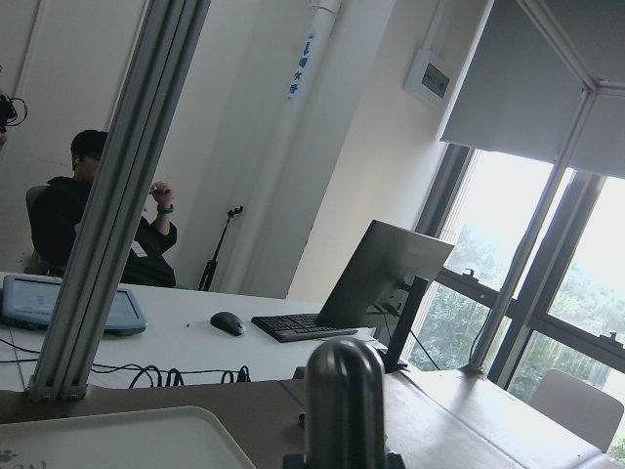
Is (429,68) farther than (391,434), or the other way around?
(429,68)

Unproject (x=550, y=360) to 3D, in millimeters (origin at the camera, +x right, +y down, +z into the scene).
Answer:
(1406, 729, 2688)

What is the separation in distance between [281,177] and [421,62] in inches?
42.06

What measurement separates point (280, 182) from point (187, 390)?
2.161m

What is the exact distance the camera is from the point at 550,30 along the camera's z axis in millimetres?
1053

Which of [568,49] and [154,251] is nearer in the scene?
[568,49]

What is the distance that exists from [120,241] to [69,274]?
7.2 cm

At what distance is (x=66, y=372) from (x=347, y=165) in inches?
85.31

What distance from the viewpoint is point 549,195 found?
1348 mm

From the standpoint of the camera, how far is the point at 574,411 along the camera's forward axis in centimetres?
212.0

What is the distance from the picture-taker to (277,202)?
282.6 cm

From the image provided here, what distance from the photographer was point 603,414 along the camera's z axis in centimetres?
205.3

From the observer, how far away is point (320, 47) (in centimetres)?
265.7

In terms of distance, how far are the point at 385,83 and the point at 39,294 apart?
82.80 inches

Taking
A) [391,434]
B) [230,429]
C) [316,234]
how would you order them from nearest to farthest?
[230,429] < [391,434] < [316,234]

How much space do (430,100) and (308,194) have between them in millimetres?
998

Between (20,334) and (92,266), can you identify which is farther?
(20,334)

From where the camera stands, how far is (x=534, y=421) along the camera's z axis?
1.196 meters

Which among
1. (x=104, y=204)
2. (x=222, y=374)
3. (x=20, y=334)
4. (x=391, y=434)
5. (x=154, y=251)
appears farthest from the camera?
(x=154, y=251)

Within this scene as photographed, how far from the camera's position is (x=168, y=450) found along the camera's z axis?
0.593 metres

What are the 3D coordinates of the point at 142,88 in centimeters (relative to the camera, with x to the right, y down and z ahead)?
(-20.5, -17.9, 54.6)

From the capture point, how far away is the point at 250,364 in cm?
116.2

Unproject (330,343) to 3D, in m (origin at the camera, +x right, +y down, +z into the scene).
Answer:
(0.005, 0.031, 0.132)
